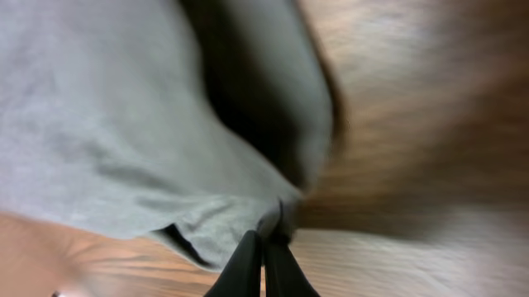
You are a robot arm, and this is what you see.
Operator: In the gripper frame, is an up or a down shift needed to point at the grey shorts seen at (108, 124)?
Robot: up
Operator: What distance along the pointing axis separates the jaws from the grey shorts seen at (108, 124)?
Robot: roughly 4.7 centimetres
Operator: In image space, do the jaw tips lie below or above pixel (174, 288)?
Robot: above
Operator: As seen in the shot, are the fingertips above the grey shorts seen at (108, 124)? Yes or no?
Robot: no
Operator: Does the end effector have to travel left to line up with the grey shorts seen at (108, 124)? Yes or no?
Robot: yes
